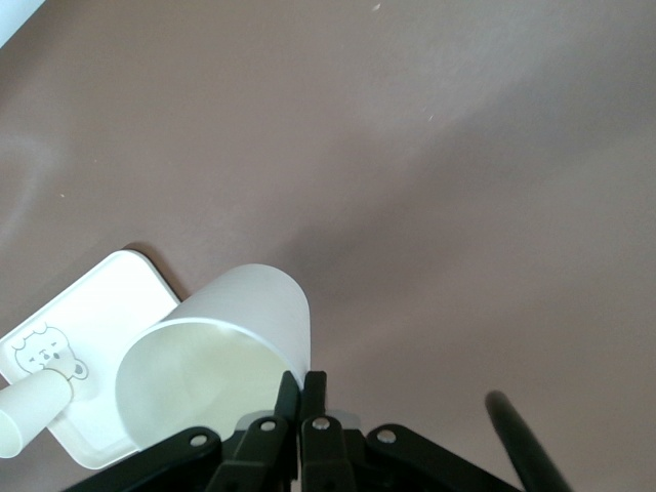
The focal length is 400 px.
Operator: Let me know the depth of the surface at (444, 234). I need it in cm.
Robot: Somewhere near 36.1 centimeters.
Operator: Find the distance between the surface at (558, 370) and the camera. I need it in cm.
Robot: Looks like 37.5 centimeters.
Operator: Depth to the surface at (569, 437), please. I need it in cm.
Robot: Its depth is about 39.2 centimeters.
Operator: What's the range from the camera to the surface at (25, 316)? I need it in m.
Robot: It's 0.507 meters away.
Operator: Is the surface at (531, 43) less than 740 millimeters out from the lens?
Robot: Yep.
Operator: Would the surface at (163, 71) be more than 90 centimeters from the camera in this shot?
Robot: Nope.
